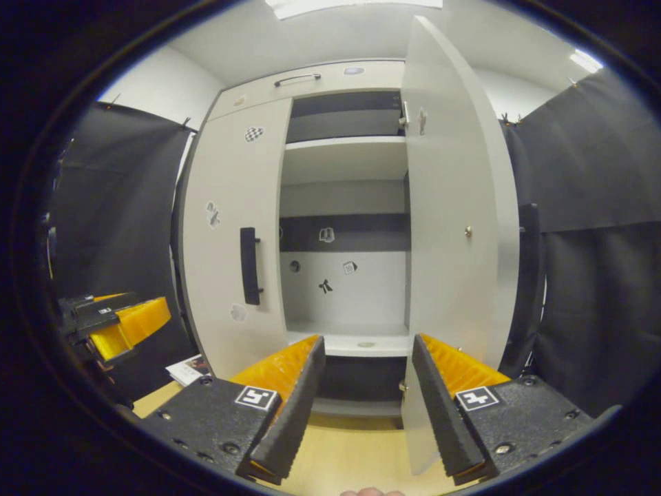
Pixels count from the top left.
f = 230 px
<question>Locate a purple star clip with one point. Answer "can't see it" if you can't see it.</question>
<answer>can't see it</answer>
<question>So how far away from us is the surface at (367, 258) in this picture in centimeters? Round it.</question>
<answer>65</answer>
<question>What is the depth value of the shelf at (344, 160) in centimeters? Round it. Answer "can't see it" if you can't see it.</question>
<answer>45</answer>
